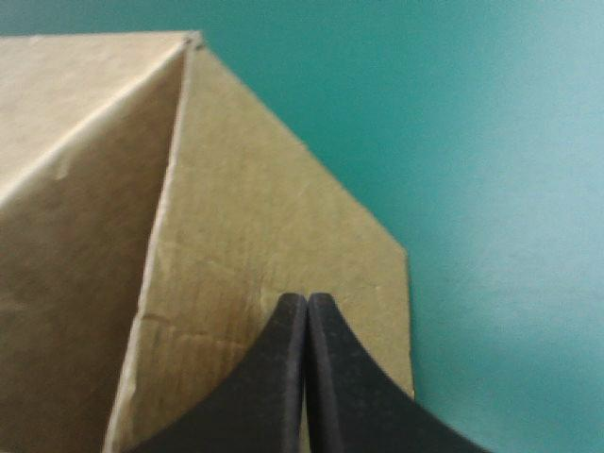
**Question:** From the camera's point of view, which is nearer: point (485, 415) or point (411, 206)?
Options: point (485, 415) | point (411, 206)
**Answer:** point (485, 415)

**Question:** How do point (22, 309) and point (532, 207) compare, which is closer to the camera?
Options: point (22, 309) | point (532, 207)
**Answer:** point (22, 309)

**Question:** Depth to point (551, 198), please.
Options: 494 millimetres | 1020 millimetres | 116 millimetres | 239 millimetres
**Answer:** 239 millimetres

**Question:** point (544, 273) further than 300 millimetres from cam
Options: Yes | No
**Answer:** No

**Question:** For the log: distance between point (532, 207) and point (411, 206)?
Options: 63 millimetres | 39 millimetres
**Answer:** 63 millimetres

